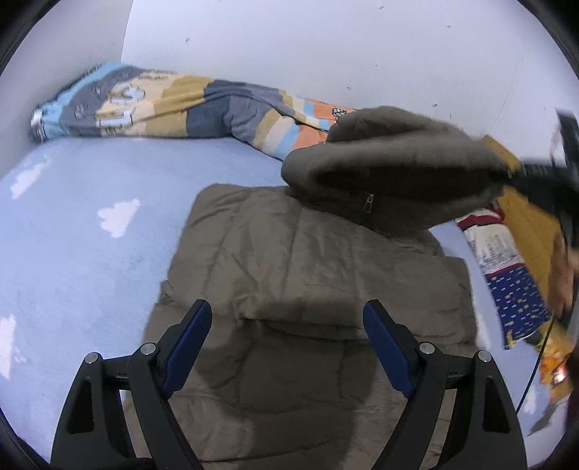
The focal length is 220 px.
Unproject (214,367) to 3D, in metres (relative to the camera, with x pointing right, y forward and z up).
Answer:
(-0.064, 0.161, -0.107)

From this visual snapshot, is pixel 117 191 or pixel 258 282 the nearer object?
pixel 258 282

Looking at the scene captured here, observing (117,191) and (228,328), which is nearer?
(228,328)

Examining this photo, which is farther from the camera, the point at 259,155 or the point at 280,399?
the point at 259,155

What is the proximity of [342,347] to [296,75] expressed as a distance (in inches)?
37.12

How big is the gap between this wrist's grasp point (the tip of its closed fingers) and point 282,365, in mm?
92

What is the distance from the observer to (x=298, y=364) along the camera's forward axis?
18.5 cm

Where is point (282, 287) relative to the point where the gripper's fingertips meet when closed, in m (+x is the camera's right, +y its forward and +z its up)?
(-0.006, 0.072, -0.007)

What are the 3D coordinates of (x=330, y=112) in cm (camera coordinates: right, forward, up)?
(12.1, 55.4, 37.4)

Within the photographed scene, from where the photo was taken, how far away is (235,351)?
0.18 metres

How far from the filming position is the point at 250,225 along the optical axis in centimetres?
23.8

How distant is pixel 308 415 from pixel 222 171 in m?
0.42

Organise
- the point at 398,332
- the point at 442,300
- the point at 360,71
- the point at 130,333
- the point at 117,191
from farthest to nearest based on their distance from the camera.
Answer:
the point at 360,71 > the point at 117,191 > the point at 442,300 > the point at 130,333 > the point at 398,332

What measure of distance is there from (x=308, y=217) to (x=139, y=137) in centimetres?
48.6

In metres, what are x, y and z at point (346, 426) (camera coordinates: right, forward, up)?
(0.054, 0.150, -0.173)

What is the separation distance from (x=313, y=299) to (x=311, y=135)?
421 millimetres

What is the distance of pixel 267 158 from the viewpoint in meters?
0.50

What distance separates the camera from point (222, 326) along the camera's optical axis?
0.618 ft

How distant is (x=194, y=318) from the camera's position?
0.294 feet

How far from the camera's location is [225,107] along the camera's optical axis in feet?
1.42

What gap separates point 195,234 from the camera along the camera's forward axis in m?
0.22

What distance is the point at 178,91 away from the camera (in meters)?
0.42

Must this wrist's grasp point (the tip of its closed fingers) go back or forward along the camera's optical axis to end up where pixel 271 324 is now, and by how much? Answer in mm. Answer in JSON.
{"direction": "forward", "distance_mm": 69}

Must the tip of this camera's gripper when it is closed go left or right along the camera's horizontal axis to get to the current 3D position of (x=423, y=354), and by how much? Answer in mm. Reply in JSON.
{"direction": "right", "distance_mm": 50}

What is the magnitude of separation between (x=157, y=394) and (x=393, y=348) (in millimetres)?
85

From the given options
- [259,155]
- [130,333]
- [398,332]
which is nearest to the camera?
[398,332]

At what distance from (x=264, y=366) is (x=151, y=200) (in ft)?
0.98
